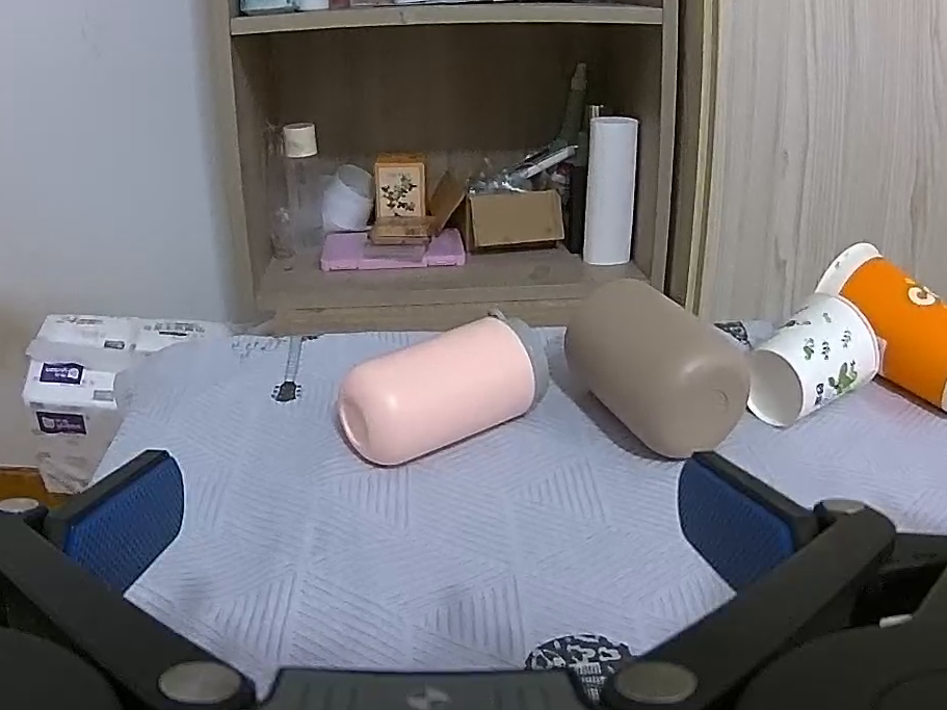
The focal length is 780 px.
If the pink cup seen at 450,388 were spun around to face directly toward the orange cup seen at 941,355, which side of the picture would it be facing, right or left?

Right.

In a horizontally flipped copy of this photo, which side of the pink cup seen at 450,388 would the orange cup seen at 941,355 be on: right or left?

Left.

